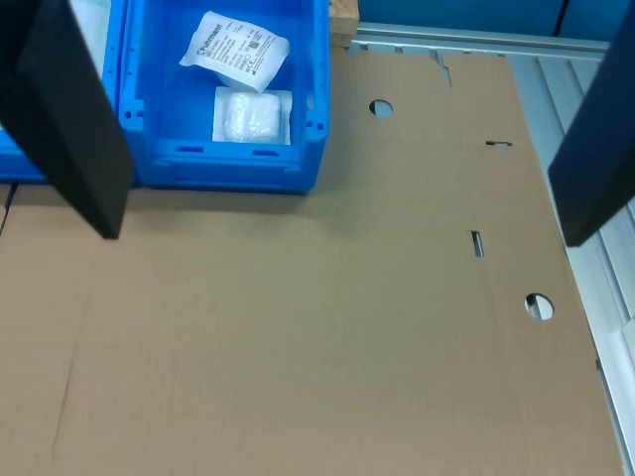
**Question:** So which is further, pixel (598, 184) or pixel (318, 265)?
A. pixel (318, 265)
B. pixel (598, 184)
**Answer:** A.

**Question:** From this vantage point, how far off is pixel (400, 396)?
A. 30 centimetres
B. 45 centimetres
**Answer:** B.

**Question:** How much distance separates the camera from pixel (133, 441)?
A. 41 centimetres
B. 104 centimetres
C. 65 centimetres
**Answer:** A.

**Question:** For this image, determine the depth of pixel (447, 184).
A. 109 centimetres
B. 57 centimetres
**Answer:** B.

